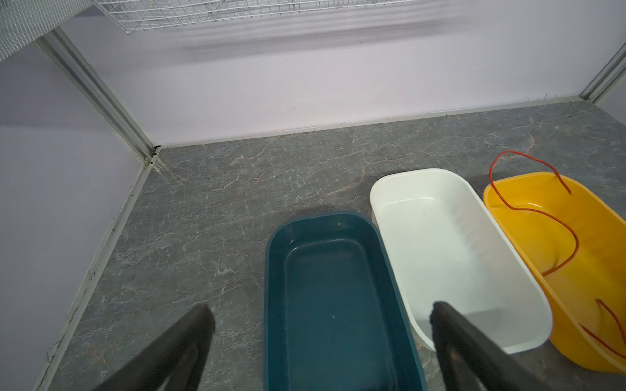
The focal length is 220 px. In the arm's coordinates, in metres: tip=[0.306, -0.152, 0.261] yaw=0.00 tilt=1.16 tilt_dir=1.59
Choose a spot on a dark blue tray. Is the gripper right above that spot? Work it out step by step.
Dark blue tray: pixel (274, 270)
Going straight down, the gripper lands at: (323, 365)
Offset right in the picture ≈ -0.069 m
Offset up in the picture ≈ 0.104 m
Picture right, in the arm's axes = (cos(yaw), sin(yaw)) = (cos(0.00), sin(0.00)) = (1.000, 0.000)
Picture up, in the arm's axes = (-sin(yaw), cos(yaw)) = (0.000, 1.000)
Move = offset right × picture right + offset up × picture up = -0.069 × (1.000, 0.000) + 0.104 × (0.000, 1.000) = (-0.069, 0.104) m
Goal = tip + move = (0.306, -0.152) + (-0.069, 0.104) = (0.237, -0.048) m
Length of the move = √((-0.069)² + 0.104²) = 0.125 m
Lined up (within 0.02 m)? 0.125 ≥ 0.02, so no
